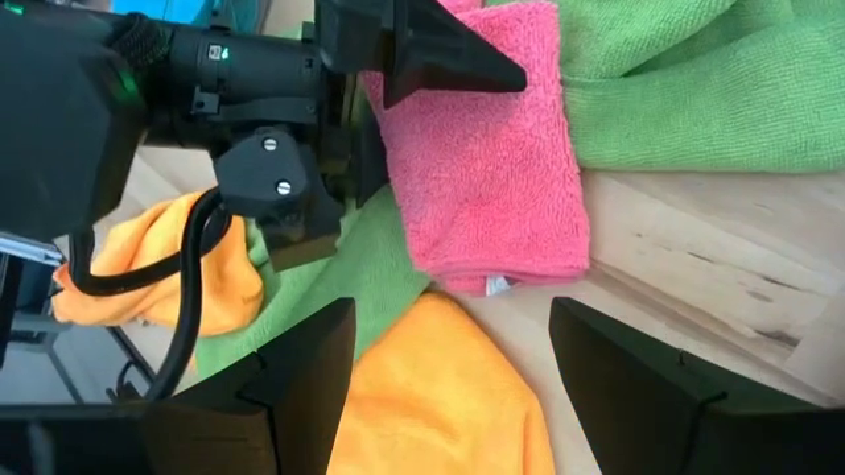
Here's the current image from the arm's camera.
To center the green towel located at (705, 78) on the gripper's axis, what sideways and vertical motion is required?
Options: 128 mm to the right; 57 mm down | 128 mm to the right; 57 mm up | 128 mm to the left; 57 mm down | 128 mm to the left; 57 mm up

128 mm to the right; 57 mm up

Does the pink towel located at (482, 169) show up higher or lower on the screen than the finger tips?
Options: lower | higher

higher

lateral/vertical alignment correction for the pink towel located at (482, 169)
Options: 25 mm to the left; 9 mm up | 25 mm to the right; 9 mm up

25 mm to the right; 9 mm up

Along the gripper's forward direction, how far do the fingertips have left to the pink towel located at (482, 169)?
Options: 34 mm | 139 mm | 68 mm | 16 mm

139 mm

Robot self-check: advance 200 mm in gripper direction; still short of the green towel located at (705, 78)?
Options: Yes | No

No

